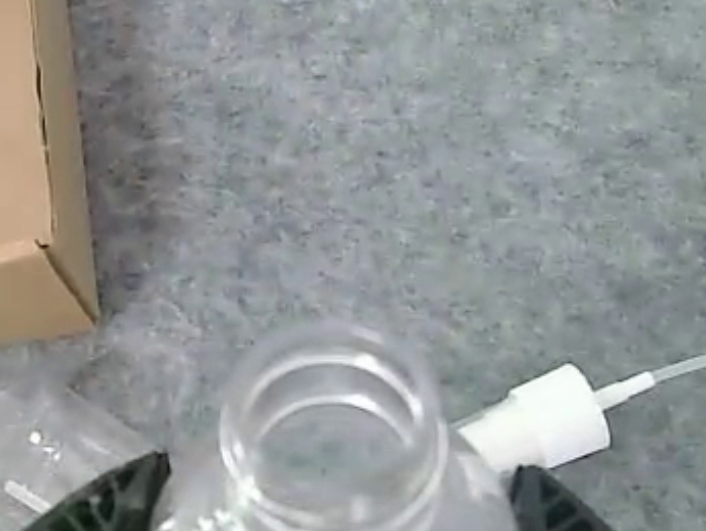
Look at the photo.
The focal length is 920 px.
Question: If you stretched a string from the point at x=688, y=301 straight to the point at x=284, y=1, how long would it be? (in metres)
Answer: The distance is about 0.173 metres.

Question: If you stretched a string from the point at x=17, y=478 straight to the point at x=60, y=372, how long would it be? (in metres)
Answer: The distance is about 0.034 metres.

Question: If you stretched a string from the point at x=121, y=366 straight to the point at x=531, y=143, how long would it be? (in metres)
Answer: The distance is about 0.152 metres.

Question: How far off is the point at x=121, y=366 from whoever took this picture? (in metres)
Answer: Maybe 0.270 metres.

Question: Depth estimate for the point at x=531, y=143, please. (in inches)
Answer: Close to 12.3 inches.

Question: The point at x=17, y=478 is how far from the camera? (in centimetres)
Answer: About 25.0 centimetres.

